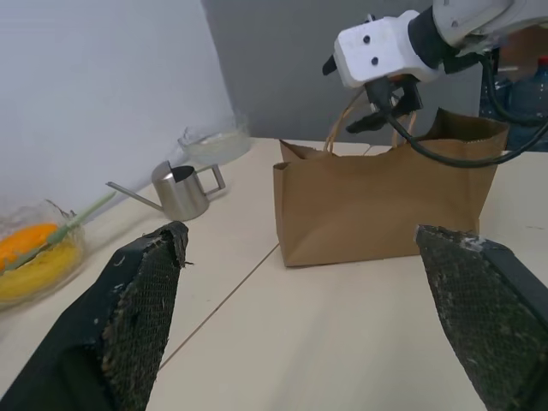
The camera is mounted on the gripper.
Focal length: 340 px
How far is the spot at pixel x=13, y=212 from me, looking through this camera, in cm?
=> 54.9 centimeters
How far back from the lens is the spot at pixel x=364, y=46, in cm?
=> 26.2 centimeters
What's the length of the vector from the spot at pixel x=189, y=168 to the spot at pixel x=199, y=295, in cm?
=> 24.4 centimeters
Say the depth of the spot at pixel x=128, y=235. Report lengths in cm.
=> 55.4 centimeters
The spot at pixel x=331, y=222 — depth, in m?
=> 0.354 meters
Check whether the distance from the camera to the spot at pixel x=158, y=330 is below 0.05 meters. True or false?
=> false
